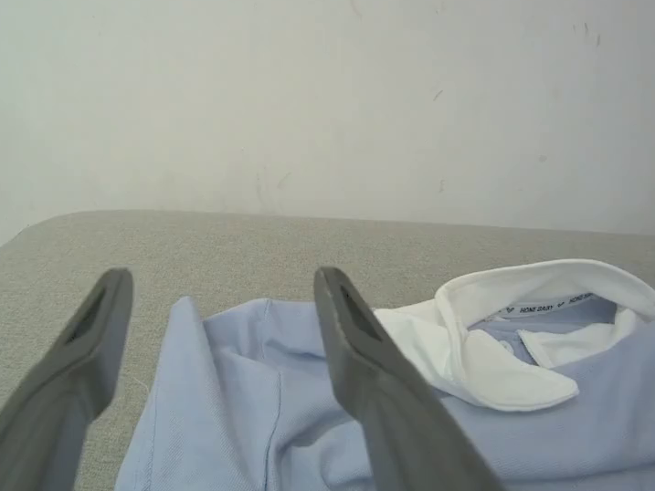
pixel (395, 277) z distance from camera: 15.9 inches.
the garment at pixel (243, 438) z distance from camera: 9.1 inches.
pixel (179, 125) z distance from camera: 24.9 inches.
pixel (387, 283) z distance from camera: 15.6 inches.
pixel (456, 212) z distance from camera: 28.1 inches.
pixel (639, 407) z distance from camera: 9.8 inches.
